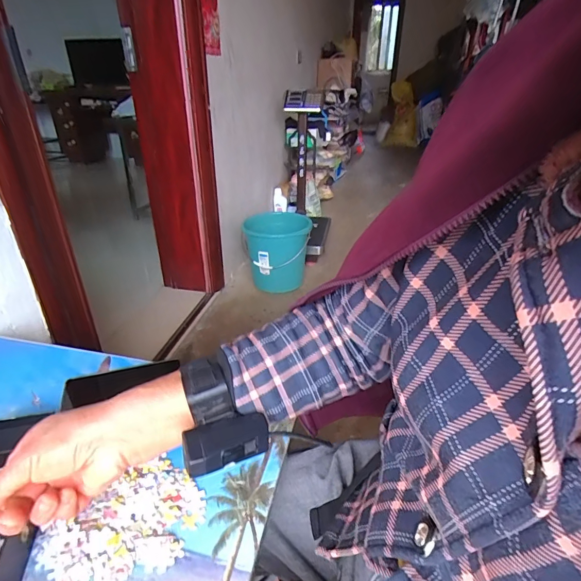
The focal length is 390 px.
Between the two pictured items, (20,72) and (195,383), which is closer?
(195,383)

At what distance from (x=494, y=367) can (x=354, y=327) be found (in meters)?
0.155

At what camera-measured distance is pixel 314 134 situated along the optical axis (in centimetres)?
241.3

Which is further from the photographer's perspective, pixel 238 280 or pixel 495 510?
pixel 238 280

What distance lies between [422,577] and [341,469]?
231mm

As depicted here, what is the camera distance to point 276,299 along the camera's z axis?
166.8cm

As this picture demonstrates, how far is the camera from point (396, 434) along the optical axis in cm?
31.2

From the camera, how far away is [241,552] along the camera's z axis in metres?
0.369

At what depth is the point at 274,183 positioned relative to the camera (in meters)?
2.639

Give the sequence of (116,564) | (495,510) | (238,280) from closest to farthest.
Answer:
(495,510)
(116,564)
(238,280)

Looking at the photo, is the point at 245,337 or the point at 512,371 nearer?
the point at 512,371

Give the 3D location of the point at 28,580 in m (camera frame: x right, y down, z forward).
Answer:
(-0.233, 0.257, 0.344)

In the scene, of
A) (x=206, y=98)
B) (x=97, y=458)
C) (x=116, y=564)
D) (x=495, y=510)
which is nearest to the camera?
(x=495, y=510)

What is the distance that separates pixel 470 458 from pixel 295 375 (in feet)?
0.571

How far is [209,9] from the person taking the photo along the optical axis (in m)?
1.186

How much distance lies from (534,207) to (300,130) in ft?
7.081

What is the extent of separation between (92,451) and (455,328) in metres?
0.282

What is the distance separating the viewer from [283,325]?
372mm

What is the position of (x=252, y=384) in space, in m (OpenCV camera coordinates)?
(-0.034, 0.083, 0.341)

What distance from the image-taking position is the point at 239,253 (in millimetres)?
2023

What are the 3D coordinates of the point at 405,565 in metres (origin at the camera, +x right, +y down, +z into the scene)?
(0.073, 0.176, 0.248)

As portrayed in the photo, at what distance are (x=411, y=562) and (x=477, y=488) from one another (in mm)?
92

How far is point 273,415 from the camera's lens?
34.9cm
